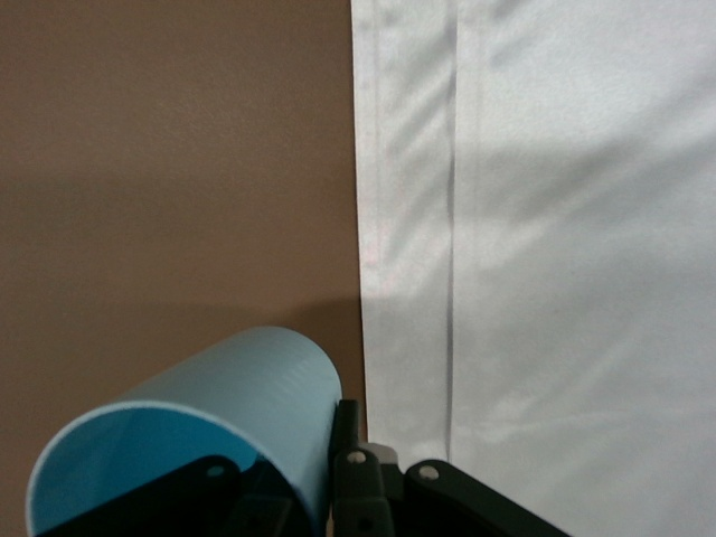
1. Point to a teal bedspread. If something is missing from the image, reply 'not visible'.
not visible
2. In three-dimensional space, how far apart are the blue cup at [196, 435] and the spot at pixel [276, 40]? Roughly is fine. Write numbers in words. If something is missing from the image, reply 'not visible'.
seventeen centimetres
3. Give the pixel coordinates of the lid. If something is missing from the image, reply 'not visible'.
not visible
4. Where along the depth axis is the spot at pixel [3, 261], counting from the camera? Roughly is fine. Write numbers in words.
twenty-one centimetres
